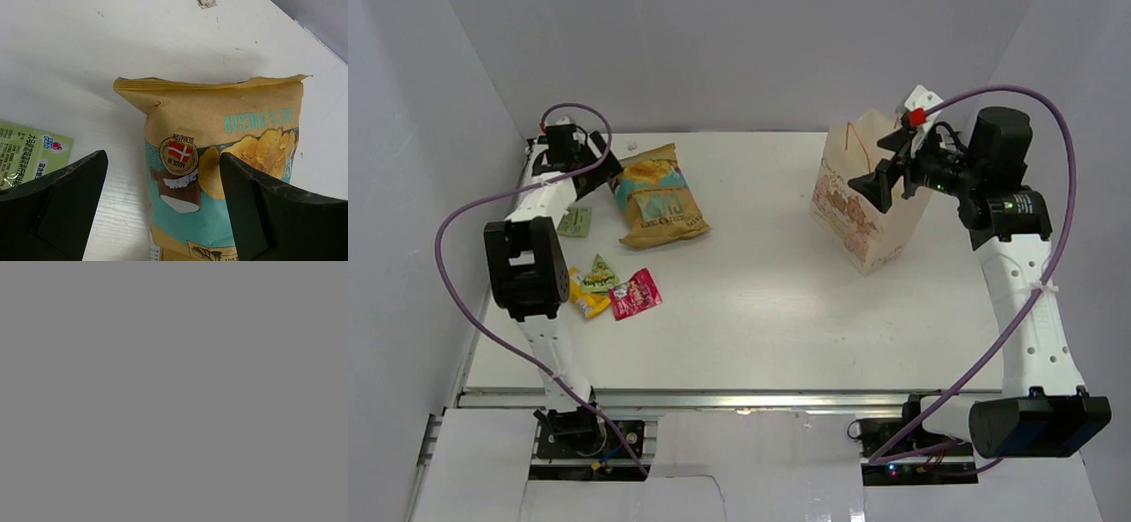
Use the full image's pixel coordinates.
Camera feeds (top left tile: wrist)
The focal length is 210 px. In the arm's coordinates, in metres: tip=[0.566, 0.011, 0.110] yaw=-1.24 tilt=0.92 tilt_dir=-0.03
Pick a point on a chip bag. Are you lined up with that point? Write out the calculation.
Chip bag: pixel (218, 157)
Going straight down, the gripper lands at: (159, 155)
Offset right in the picture ≈ 0.037 m
Offset up in the picture ≈ -0.001 m
Picture right, in the arm's axes = (cos(yaw), sin(yaw)) = (cos(-1.24), sin(-1.24)) = (0.325, -0.946)
Picture up, in the arm's axes = (-sin(yaw), cos(yaw)) = (0.946, 0.325)
Move = offset right × picture right + offset up × picture up = 0.037 × (0.325, -0.946) + (-0.001) × (0.946, 0.325) = (0.011, -0.035) m
Target = tip + move = (0.566, 0.011) + (0.011, -0.035) = (0.577, -0.024) m
Length of the move = √(0.011² + (-0.035)²) = 0.037 m
Lined up (within 0.02 m)? 0.037 ≥ 0.02, so no
